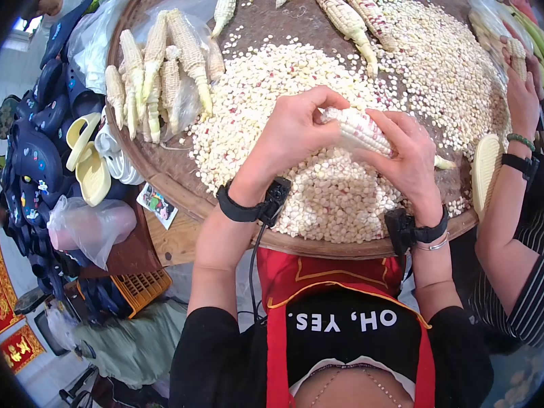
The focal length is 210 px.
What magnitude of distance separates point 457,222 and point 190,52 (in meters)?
0.578

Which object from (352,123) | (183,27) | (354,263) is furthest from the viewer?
(354,263)

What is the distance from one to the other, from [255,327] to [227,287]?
0.071m

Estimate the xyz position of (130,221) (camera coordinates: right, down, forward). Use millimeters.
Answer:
(-343, 43, 419)

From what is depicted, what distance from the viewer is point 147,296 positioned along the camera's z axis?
3.045 ft

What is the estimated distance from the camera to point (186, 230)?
428 millimetres

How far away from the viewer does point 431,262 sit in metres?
0.236

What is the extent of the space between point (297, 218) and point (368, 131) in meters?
0.177

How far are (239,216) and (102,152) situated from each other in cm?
38.0

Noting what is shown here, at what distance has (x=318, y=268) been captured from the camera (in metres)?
0.398

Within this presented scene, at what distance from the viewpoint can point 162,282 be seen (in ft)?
3.525

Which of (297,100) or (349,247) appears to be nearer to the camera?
(297,100)

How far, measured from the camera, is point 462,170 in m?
0.271

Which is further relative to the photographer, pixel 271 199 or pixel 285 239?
pixel 285 239

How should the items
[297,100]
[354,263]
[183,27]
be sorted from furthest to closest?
[354,263] > [183,27] > [297,100]

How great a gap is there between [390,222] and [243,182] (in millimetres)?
219

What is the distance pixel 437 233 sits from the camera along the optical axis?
217 mm

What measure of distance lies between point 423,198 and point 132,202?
1.954 feet

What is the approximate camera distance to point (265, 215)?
281mm

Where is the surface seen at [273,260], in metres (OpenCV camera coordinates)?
(0.004, 0.123, 0.447)

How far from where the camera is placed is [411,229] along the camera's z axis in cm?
24.1

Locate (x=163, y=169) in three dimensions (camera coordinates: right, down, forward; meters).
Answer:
(-0.216, -0.067, 0.370)

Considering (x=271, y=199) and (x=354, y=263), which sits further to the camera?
(x=354, y=263)
